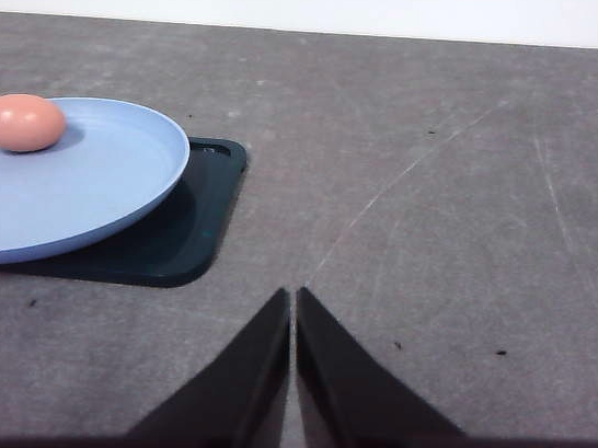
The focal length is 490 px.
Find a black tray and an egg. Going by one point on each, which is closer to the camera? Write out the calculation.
Black tray: pixel (165, 250), depth ≈ 30.2 cm
Egg: pixel (20, 122), depth ≈ 35.4 cm
Compare the depths: 30.2 < 35.4
Closer: black tray
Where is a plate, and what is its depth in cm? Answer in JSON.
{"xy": [8, 207], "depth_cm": 32.4}
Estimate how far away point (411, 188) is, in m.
0.38
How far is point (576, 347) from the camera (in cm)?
26.1
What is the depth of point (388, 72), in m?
0.58
